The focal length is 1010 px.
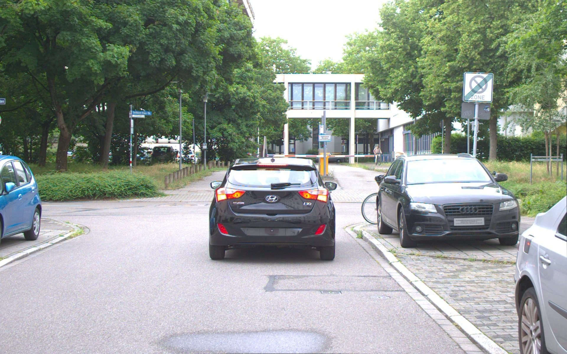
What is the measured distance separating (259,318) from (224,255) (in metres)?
4.81

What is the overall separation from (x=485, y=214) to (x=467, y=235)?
0.42 m

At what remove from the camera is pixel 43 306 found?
10369 mm

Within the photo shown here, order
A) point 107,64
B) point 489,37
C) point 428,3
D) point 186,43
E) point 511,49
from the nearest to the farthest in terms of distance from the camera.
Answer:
1. point 107,64
2. point 186,43
3. point 511,49
4. point 489,37
5. point 428,3

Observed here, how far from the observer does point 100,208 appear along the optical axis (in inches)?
1112

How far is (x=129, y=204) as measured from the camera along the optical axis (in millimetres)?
29448

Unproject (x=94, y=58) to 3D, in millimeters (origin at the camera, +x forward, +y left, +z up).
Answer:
(36433, 6744, 4116)

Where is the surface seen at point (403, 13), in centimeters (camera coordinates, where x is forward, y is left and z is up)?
(5829, -703, 915)

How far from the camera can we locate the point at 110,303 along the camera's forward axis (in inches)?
411

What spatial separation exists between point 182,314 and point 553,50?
3075cm

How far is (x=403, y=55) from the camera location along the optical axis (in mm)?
57271

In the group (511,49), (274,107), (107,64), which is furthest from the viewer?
(274,107)

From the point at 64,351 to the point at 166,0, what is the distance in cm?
3150

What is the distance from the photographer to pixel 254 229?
44.9ft

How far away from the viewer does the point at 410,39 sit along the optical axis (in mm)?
57636

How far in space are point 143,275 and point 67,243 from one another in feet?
17.9

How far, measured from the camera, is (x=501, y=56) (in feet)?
169

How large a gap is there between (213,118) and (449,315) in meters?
57.4

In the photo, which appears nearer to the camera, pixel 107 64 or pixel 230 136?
pixel 107 64

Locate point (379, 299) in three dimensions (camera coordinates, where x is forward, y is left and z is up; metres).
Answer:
(10.69, -1.04, -1.33)

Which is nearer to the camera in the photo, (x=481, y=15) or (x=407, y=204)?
(x=407, y=204)

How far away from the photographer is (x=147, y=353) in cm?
772
